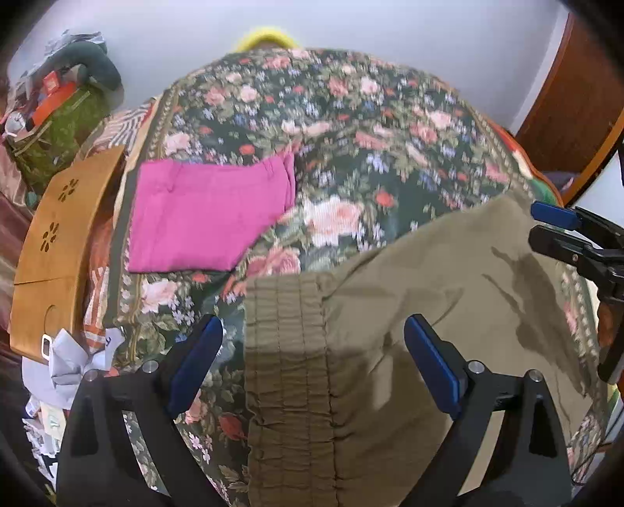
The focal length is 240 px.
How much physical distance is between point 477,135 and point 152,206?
587 millimetres

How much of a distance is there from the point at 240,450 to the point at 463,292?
213mm

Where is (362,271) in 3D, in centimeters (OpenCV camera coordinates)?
(3.5, 1.4, 17.2)

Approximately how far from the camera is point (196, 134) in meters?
0.35

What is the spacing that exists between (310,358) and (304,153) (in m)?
0.29

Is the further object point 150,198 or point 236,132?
point 236,132

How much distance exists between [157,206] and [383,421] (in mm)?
343

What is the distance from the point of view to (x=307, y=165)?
30.5 cm

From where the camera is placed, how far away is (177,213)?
10.97 inches

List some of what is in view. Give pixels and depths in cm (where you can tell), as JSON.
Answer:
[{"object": "folded pink garment", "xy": [207, 218], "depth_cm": 29.1}, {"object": "wooden tray", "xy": [59, 242]}, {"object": "gathered waistband", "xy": [289, 351], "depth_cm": 13.3}]

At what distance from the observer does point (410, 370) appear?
0.419 ft

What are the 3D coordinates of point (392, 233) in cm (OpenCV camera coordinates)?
(7.3, -1.6, 21.4)

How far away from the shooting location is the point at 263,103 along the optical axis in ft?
1.33

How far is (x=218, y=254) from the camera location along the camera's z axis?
0.28m

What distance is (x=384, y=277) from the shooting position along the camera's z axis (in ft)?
0.55

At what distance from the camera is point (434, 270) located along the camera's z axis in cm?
17.7

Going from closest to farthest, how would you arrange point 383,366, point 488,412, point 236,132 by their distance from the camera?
point 488,412 → point 383,366 → point 236,132

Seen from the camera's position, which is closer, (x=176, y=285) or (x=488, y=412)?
(x=488, y=412)
